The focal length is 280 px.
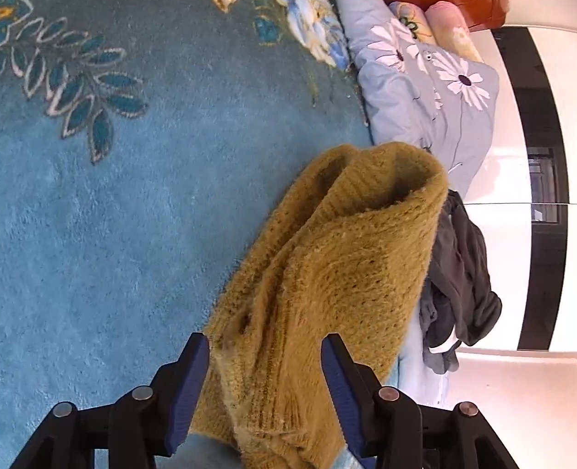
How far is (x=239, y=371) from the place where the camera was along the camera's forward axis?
135 millimetres

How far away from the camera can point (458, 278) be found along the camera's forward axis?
448 millimetres

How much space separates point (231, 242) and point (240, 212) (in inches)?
0.89

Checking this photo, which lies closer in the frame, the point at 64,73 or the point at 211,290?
the point at 64,73

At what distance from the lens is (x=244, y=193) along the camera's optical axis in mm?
193

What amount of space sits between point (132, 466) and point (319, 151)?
0.290 m

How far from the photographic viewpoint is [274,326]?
146 millimetres

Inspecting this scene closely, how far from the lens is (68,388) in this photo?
8.5 centimetres

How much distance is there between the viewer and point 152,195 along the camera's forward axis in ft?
0.446

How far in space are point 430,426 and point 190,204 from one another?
15.6cm

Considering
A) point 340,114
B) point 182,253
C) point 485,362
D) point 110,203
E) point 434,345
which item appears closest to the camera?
point 110,203

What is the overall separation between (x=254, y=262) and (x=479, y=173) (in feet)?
5.643

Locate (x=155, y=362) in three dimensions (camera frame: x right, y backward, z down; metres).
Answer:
(-0.071, -0.127, 0.068)

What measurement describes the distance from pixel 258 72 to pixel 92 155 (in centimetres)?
16.3

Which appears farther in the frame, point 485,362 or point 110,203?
point 485,362

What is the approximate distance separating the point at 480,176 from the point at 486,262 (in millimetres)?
1129

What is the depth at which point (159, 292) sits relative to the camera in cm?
13.5

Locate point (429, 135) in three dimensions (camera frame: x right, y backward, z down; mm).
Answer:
(338, -585, -241)

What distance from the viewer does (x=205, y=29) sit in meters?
0.170

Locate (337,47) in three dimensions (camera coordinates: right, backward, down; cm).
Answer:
(8.4, -37.0, -29.8)

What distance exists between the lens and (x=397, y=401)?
2.65 inches

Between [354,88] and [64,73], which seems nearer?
[64,73]

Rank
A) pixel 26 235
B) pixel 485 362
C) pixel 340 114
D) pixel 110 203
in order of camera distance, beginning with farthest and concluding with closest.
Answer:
1. pixel 485 362
2. pixel 340 114
3. pixel 110 203
4. pixel 26 235
